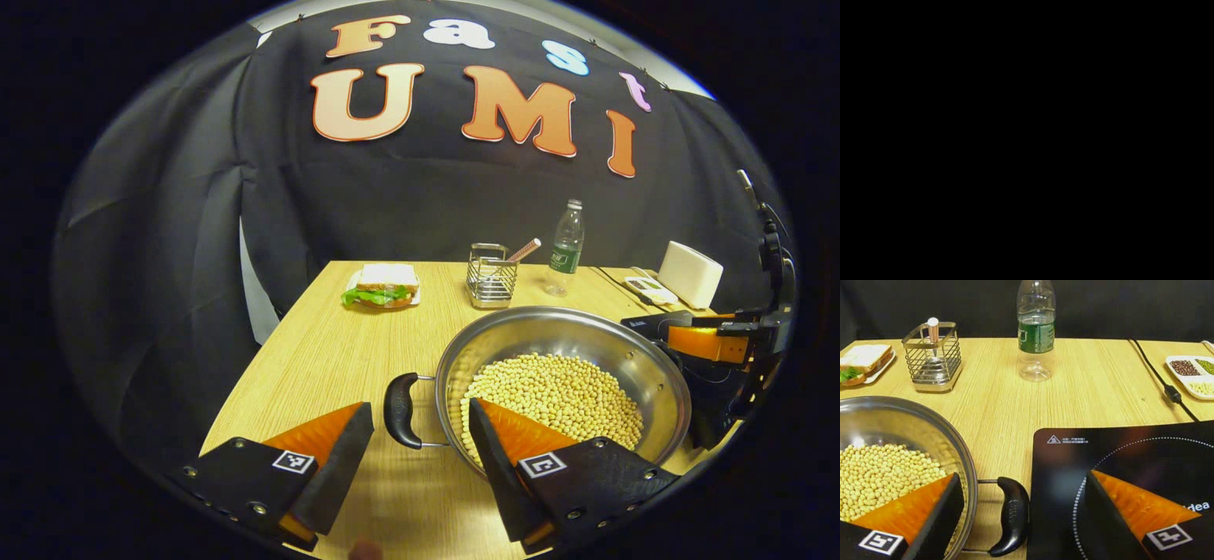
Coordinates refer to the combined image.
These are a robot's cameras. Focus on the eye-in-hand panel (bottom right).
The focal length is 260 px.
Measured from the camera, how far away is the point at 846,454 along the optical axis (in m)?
0.283

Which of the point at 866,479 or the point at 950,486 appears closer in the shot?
the point at 950,486

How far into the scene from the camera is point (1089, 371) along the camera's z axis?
511 millimetres

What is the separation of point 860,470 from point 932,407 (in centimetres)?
19.4

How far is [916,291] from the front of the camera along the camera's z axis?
58.0 cm

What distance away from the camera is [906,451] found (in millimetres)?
302

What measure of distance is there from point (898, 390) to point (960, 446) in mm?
307

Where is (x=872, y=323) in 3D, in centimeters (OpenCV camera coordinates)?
(-50.6, -32.8, 66.0)

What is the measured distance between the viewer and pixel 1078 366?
53.0cm

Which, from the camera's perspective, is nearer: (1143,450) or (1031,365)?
(1143,450)

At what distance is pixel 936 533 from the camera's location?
0.350 ft

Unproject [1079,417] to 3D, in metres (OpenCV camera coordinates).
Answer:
(0.084, -0.002, 0.402)

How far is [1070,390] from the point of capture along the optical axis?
0.460 meters

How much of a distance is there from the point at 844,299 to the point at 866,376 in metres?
0.444

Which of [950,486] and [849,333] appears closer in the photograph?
[950,486]

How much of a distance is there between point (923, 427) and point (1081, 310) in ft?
1.842

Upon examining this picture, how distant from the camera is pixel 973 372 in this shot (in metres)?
0.522
